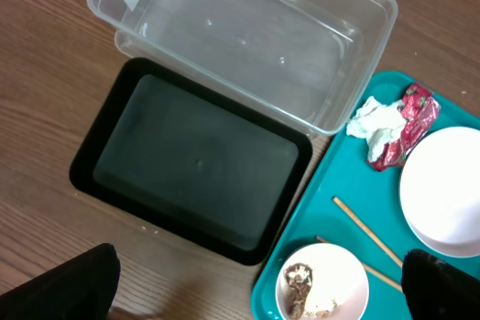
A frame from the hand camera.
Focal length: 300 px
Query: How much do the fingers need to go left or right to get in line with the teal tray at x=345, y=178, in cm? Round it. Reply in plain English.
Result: The arm's lateral step to align the jaws with the teal tray at x=345, y=178 is 12 cm to the right.
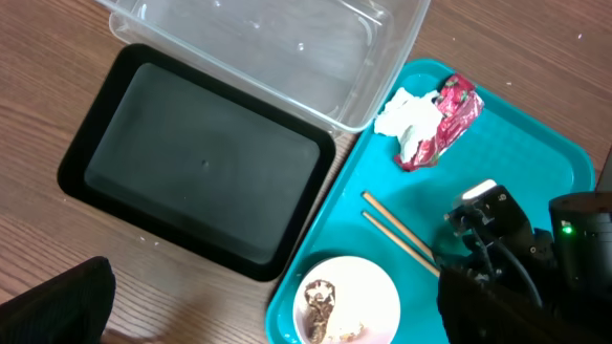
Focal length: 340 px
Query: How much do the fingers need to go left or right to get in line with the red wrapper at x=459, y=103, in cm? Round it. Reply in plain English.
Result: The arm's lateral step to align the jaws with the red wrapper at x=459, y=103 is 23 cm to the right.
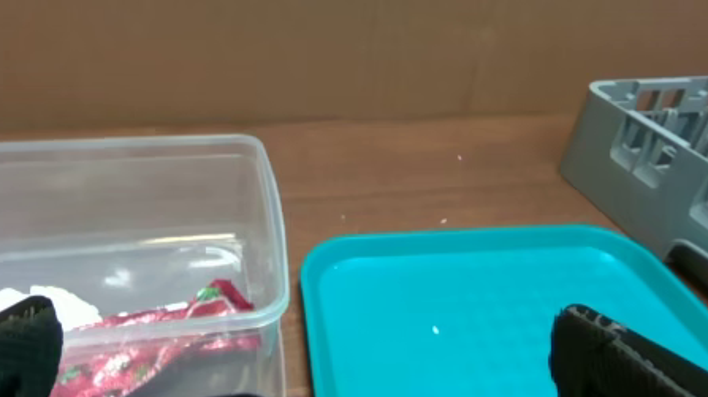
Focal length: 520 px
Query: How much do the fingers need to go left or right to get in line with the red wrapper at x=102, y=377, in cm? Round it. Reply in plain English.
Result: The arm's lateral step to align the jaws with the red wrapper at x=102, y=377 is 12 cm to the left.
